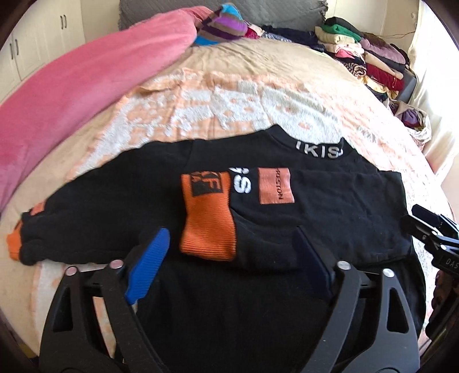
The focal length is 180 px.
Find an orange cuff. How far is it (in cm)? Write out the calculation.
Location: (208, 226)
Edge pixels: (186, 215), (232, 216)
Size in pixels = √((232 - 186)² + (216 - 215)²) = 46 px
Actual size ≈ 4.3 cm
Depth = focal length × actual size / size in pixels = 180 × 4.3 / 46 = 16.8 cm
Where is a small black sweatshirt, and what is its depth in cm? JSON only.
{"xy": [315, 218], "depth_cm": 18.1}
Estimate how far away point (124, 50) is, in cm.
32.6
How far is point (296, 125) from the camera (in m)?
0.306
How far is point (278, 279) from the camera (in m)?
0.144
